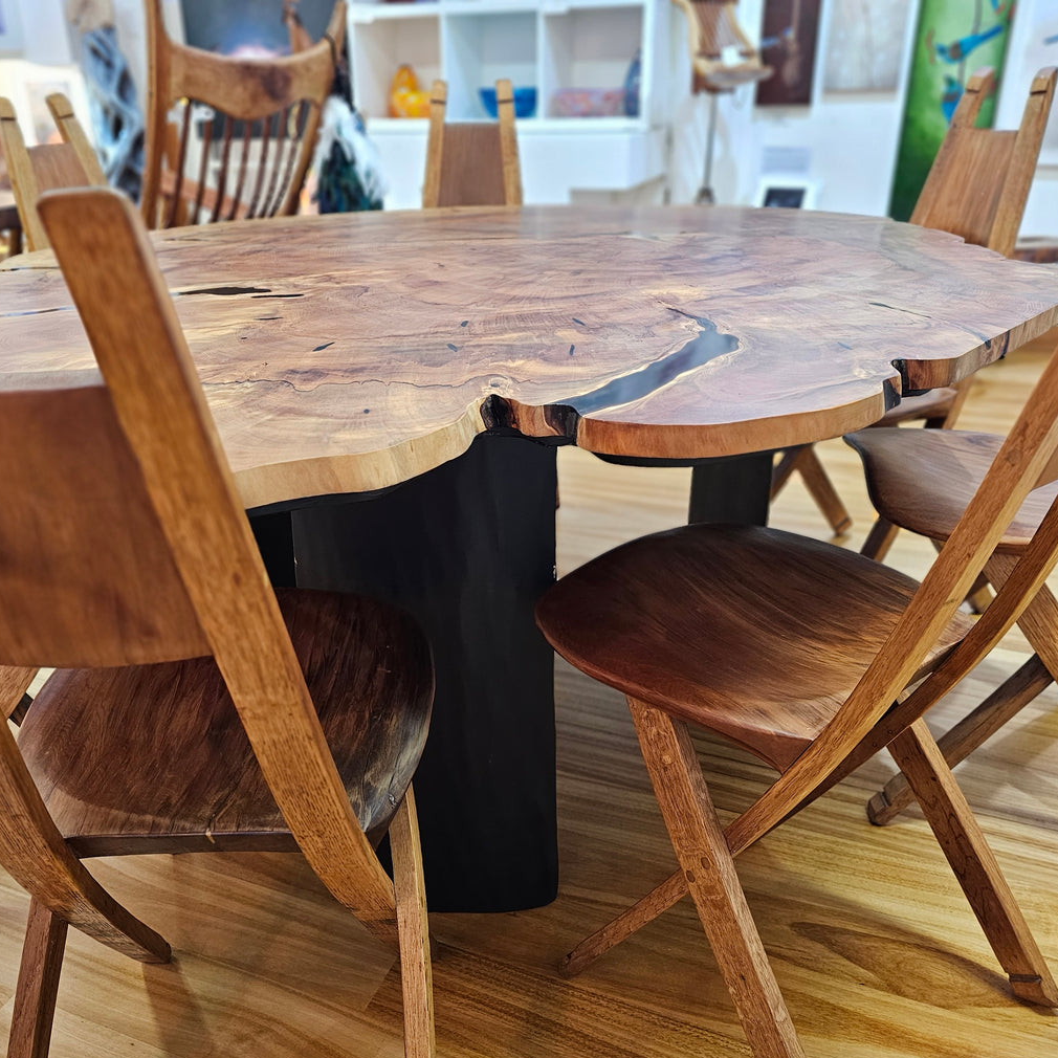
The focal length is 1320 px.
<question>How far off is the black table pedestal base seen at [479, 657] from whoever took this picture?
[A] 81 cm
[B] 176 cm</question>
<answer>B</answer>
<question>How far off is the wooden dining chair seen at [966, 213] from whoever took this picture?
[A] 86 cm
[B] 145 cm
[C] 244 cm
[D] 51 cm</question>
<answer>C</answer>
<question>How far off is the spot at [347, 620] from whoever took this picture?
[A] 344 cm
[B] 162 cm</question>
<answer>B</answer>
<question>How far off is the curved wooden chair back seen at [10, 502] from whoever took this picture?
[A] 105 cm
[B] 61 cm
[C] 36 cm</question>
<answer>A</answer>
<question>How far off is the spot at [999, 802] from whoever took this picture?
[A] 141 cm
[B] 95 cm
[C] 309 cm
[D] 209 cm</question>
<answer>D</answer>
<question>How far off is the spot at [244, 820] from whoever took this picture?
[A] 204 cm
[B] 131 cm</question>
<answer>B</answer>
